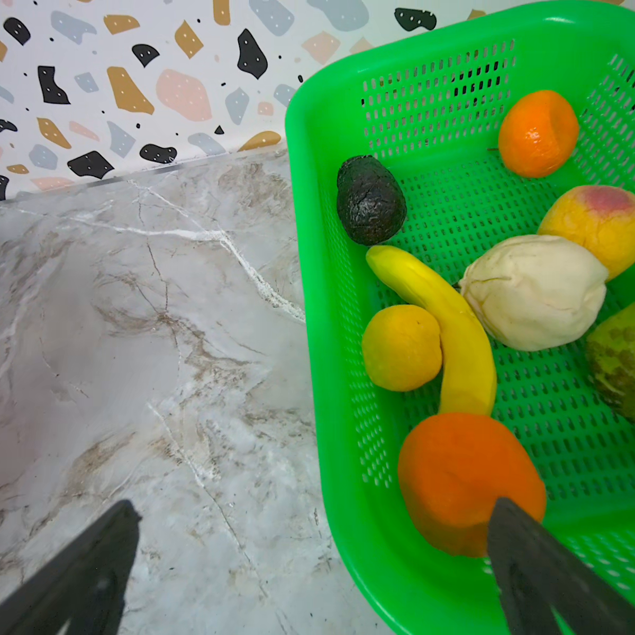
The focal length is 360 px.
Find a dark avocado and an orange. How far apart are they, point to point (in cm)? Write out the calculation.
Dark avocado: at (369, 194), depth ≈ 27.9 cm
Orange: at (538, 133), depth ≈ 28.3 cm
Offset across the image ≈ 14.4 cm
Depth offset = 28.3 - 27.9 = 0.4 cm
Distance = √(offset across the image² + depth offset²) = √(14.4² + 0.4²) = 14.4 cm
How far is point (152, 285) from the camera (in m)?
0.363
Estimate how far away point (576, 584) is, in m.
0.065
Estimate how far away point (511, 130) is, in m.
0.295
